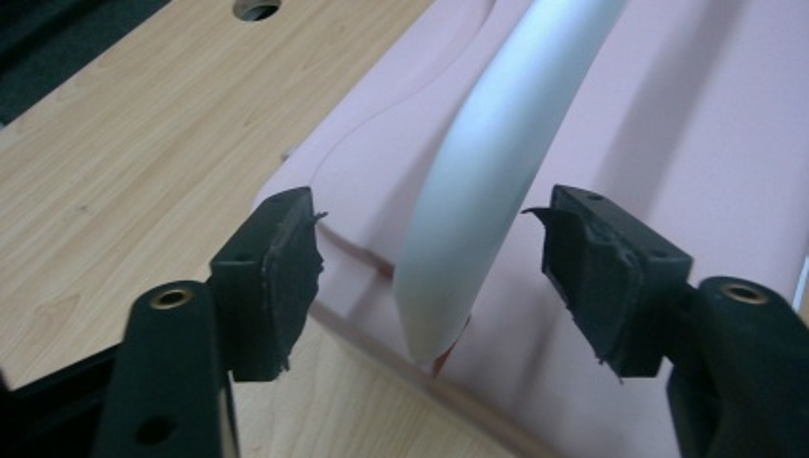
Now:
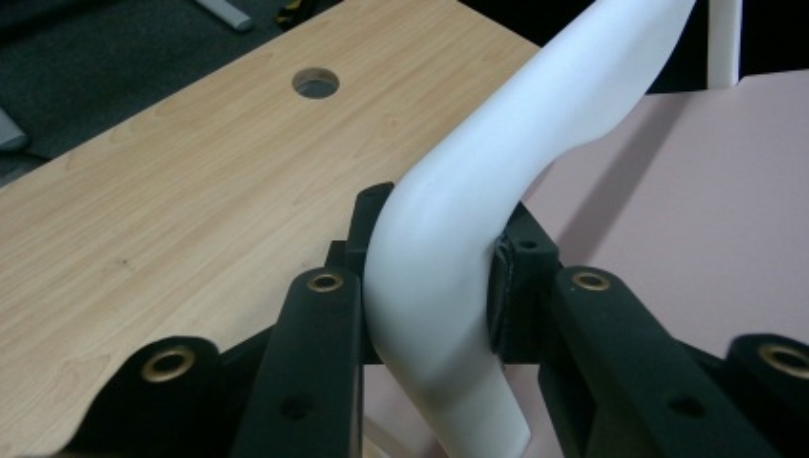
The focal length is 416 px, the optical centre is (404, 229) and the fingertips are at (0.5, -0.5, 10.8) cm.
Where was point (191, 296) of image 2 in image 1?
[151, 228]
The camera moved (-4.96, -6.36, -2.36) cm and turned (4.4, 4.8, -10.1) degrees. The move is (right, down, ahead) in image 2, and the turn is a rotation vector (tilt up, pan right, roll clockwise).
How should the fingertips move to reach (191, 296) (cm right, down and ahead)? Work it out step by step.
Match in image 1: (151, 228)
Lens distortion: small
Corrected for the turn = (151, 228) rotated by (-4.4, -4.8, 10.1) degrees = (103, 211)
Shift in x = 103 - 191 = -88 px
Pixels from centre = 103 - 404 = -301 px
Depth = (focal length · move right - pixels from centre · move ahead) / shift = (416 · (-4.96) - (-301) · (-2.36)) / (-88) = (-2063.36 - 710.36) / (-88) = -2773.72 / (-88) = 31.5 cm
Right of the camera ≈ -16.3 cm
Down from the camera ≈ 5.1 cm
Offset = (right, down, depth) - fingertips = (-16.3, 5.1, 31.5) - (0.5, -0.5, 10.8) = (-16.8, 5.6, 20.7) cm
If I closed now, would that point be between the fingertips? no
